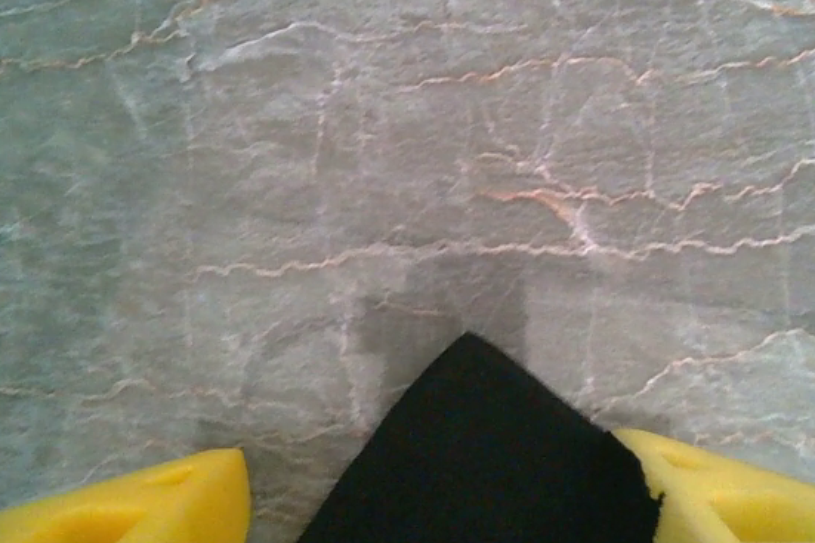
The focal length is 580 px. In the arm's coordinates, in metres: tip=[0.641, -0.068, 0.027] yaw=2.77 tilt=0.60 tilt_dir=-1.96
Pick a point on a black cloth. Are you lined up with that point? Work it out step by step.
Black cloth: pixel (485, 493)
Where the gripper would land if it went straight down: (421, 456)
Error right in the image: about 0.011 m
Error up in the image: about -0.005 m
Image right, in the arm's axes = (cos(yaw), sin(yaw)) = (cos(2.77), sin(2.77)) = (-0.932, 0.363)
Image up, in the arm's axes = (-sin(yaw), cos(yaw)) = (-0.363, -0.932)
Move = error right * image right + error up * image up = 0.011 * (-0.932, 0.363) + (-0.005) * (-0.363, -0.932) = (-0.008, 0.009) m
Goal = tip + move = (0.641, -0.068) + (-0.008, 0.009) = (0.633, -0.059) m
Distance to move = sqrt((-0.008)^2 + 0.009^2) = 0.012 m
Lined up (within 0.02 m)? 0.012 < 0.02, so yes
